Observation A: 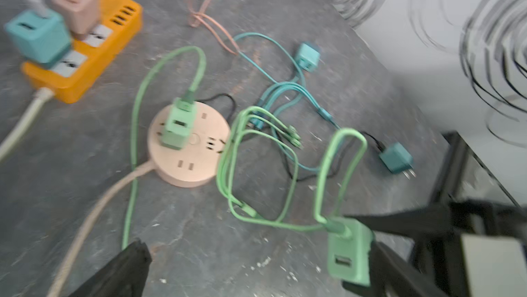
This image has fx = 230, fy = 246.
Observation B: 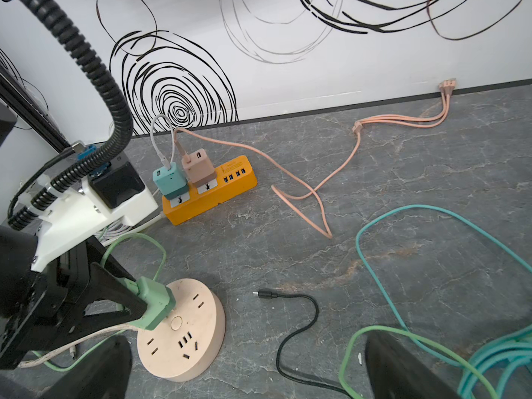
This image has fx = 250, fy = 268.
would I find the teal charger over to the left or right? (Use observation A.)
Left.
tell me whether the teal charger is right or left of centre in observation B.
Left.
